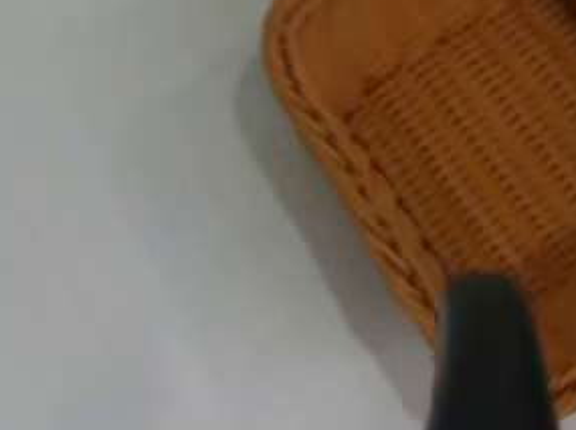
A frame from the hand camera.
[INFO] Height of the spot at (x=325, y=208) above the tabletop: 0.0 cm
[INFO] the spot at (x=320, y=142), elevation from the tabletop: 9.5 cm
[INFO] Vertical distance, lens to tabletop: 56.7 cm
